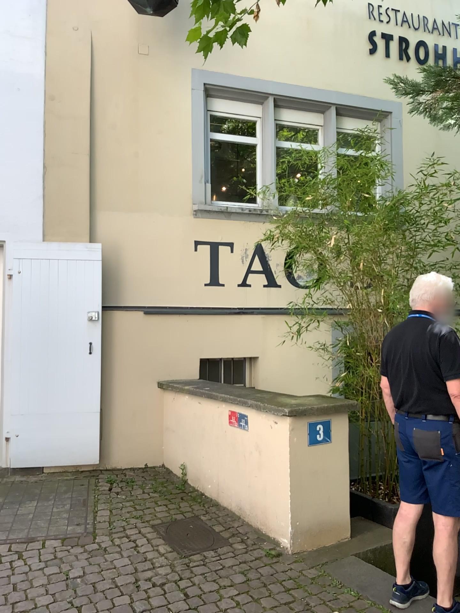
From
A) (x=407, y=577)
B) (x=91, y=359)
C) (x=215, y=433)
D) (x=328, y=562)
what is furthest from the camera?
(x=91, y=359)

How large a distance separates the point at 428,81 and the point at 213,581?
2.87 m

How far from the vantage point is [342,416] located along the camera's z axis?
3.57 metres

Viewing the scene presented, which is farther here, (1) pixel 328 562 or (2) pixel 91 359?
(2) pixel 91 359

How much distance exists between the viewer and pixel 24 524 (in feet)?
12.0

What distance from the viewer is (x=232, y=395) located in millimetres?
4102

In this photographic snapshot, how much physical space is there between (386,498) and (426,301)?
2.23 m

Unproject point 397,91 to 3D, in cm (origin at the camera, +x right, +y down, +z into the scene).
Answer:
(83, -106, 254)

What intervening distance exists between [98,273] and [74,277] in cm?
22

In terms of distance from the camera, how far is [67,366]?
15.5 feet

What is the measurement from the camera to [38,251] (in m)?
4.74

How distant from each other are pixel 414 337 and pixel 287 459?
4.21 ft

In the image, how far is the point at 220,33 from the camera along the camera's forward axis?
3.56 metres

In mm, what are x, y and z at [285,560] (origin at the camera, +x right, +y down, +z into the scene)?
(336, 1588, 3186)

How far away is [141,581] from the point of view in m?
2.94

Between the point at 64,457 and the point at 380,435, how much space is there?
282cm

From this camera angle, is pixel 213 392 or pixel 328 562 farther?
pixel 213 392

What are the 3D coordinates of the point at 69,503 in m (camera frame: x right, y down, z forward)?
(-1.27, 1.56, 4.05)

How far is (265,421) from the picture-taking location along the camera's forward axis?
3555 millimetres

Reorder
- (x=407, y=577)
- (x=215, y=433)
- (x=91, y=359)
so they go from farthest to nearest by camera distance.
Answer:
(x=91, y=359) > (x=215, y=433) > (x=407, y=577)

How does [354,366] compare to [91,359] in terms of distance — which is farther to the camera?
[91,359]

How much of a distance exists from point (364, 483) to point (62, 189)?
3.86 metres

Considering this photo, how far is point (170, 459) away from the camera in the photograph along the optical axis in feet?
16.3
